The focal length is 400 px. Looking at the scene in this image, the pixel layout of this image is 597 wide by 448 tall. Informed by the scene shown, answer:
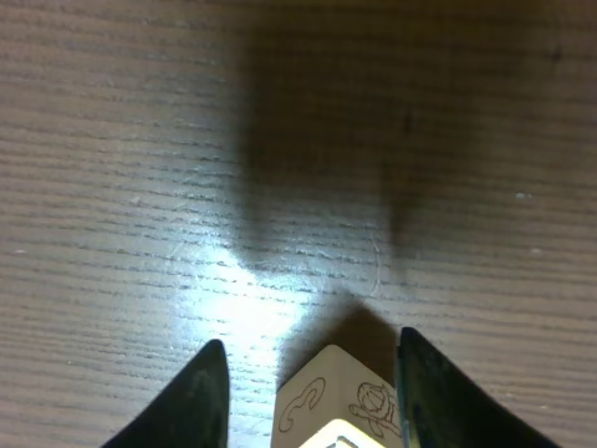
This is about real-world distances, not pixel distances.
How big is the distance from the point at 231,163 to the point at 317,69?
33mm

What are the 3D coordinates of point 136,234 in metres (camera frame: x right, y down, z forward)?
(-0.047, 0.003, 0.117)

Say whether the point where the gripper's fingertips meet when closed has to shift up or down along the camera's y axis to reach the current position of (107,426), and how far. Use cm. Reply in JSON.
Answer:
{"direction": "down", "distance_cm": 3.6}

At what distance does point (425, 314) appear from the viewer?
123mm

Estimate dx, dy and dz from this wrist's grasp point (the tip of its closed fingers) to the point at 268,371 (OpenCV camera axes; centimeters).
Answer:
(-1.1, 1.4, 3.6)

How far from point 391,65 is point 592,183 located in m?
0.064

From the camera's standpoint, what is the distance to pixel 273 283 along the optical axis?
121 millimetres

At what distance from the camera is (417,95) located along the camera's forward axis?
10.2 cm

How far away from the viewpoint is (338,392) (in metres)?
0.108

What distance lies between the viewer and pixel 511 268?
0.117 m

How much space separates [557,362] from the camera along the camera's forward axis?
12.7 centimetres

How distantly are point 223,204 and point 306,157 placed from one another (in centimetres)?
2.7

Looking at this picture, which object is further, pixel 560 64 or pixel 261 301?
pixel 261 301

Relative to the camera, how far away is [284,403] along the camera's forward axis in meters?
0.123

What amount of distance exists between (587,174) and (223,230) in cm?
10.1

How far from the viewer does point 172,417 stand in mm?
62

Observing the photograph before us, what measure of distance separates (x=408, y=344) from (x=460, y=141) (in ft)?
0.180

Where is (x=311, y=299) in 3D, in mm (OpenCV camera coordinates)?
(4, 23, 122)

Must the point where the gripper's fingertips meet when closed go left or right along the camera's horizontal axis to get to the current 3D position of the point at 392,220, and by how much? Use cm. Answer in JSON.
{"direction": "right", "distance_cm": 2.6}

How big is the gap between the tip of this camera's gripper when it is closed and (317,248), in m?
0.035

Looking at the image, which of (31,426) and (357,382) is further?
(31,426)

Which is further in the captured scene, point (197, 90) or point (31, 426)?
point (31, 426)

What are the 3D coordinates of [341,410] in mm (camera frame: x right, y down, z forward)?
(11, 47, 102)

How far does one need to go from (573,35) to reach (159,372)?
15.1 centimetres

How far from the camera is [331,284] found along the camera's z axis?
120mm
